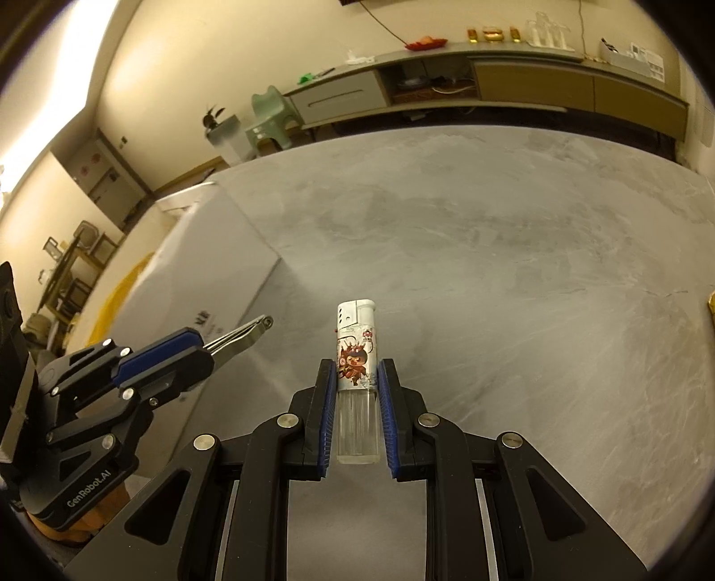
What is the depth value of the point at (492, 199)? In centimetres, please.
The depth is 23.6 cm.

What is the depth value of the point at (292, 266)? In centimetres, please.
The depth is 29.3 cm.

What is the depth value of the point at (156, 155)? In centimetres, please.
The depth is 291.5 cm.

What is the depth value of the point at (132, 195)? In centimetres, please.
The depth is 382.3 cm.

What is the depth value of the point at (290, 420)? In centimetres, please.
The depth is 7.7 cm.

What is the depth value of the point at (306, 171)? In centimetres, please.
The depth is 41.9 cm.

